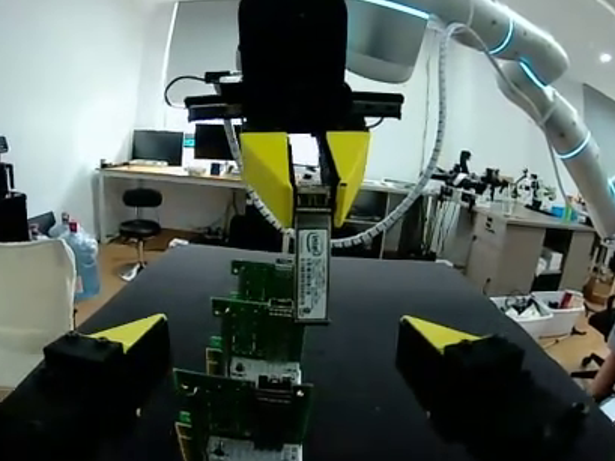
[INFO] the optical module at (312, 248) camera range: 0.136m
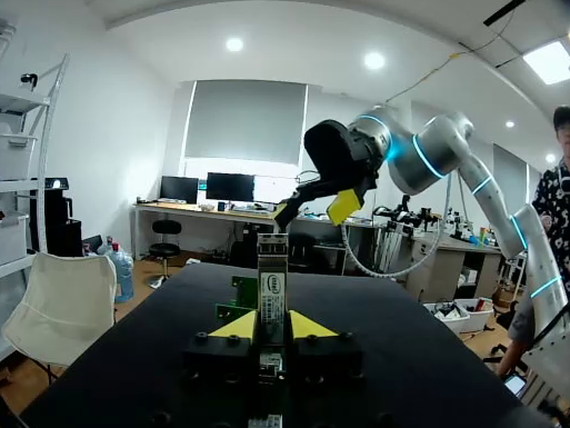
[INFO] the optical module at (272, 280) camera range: 0.120m
